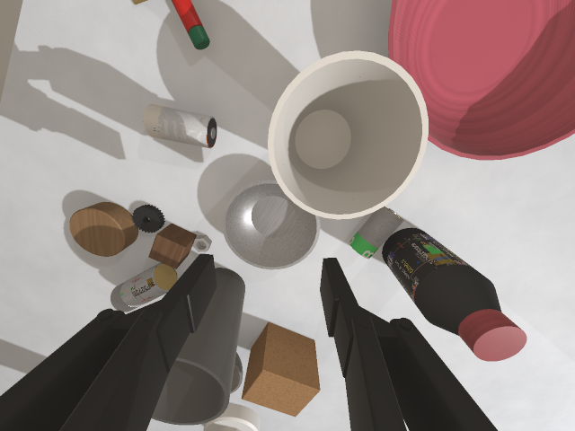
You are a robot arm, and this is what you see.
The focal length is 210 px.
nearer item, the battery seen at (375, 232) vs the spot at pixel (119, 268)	The battery seen at (375, 232).
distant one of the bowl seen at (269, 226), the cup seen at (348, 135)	The bowl.
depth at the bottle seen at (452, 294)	147 mm.
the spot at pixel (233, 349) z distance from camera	174 mm.
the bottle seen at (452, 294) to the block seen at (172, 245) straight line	234 mm.
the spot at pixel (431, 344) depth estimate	284 mm.
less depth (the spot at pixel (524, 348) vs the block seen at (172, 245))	The block seen at (172, 245).
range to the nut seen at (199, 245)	233 mm.
